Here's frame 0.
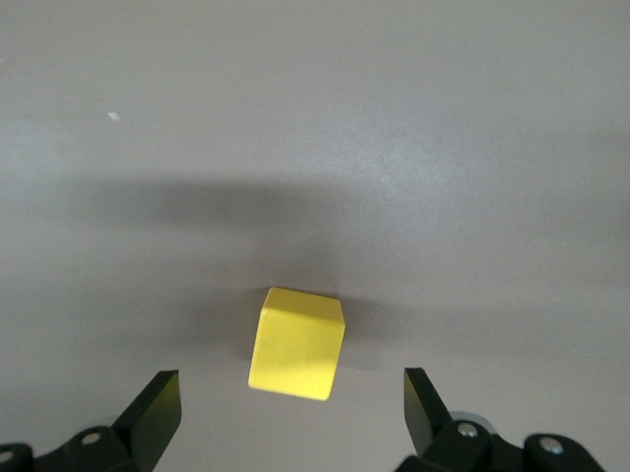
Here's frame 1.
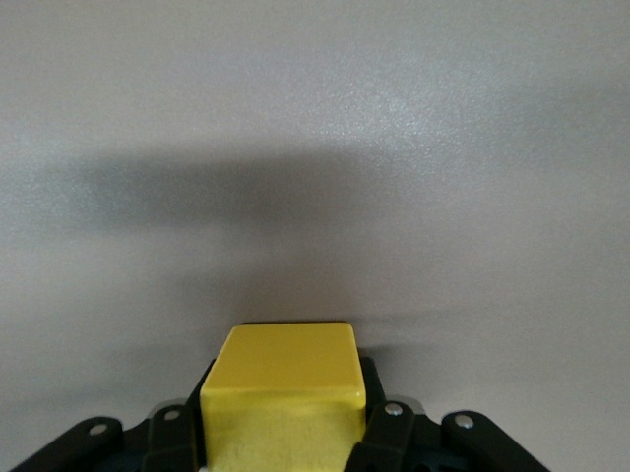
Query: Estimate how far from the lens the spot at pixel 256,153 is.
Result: about 14.1 cm
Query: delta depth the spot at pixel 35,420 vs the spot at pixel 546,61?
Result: about 2.7 cm
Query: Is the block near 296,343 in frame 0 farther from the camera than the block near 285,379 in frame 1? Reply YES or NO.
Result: YES
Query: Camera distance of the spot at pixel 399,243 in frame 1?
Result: about 14.9 cm
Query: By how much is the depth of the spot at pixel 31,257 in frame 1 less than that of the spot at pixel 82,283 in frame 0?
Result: 11.2 cm
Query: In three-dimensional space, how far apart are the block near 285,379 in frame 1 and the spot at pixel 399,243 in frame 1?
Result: about 6.7 cm
